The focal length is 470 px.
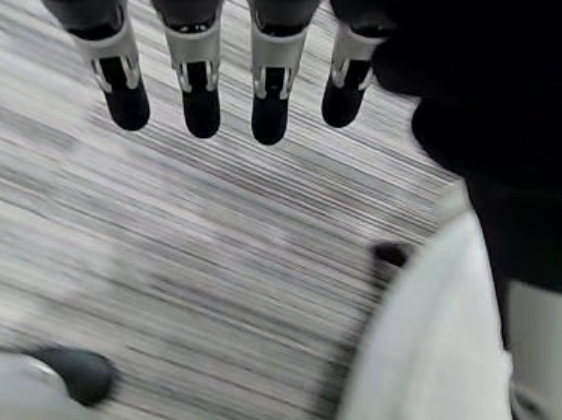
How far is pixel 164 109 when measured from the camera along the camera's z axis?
0.628 metres

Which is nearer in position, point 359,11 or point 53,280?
point 359,11

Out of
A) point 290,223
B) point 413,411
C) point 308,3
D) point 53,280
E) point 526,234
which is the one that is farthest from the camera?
point 290,223

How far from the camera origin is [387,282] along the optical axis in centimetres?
64.6

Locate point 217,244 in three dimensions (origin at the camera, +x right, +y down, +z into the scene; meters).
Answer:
(-0.081, 0.045, 0.599)

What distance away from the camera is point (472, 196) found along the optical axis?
2.72 inches

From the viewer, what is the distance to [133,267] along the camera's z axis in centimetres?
56.3

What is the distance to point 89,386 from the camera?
0.511 meters

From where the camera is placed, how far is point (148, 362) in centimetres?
54.0

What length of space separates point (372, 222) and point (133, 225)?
0.324 metres

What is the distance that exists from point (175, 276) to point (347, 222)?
245 mm

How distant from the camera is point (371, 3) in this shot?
6.4 cm

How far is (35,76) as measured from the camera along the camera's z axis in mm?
594

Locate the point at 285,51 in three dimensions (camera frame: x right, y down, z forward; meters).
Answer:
(0.001, -0.050, 0.151)

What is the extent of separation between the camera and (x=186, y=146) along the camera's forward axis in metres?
0.622

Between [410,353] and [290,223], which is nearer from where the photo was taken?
[410,353]

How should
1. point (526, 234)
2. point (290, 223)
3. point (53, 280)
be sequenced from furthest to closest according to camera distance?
point (290, 223) → point (53, 280) → point (526, 234)

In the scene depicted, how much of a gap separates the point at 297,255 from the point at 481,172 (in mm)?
563

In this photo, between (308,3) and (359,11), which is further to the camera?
(308,3)

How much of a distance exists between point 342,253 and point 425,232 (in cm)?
13.2

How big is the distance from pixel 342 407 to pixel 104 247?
356 mm

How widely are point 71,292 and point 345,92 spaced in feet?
1.554

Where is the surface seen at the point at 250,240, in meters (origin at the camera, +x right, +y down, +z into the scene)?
(-0.040, 0.040, 0.612)
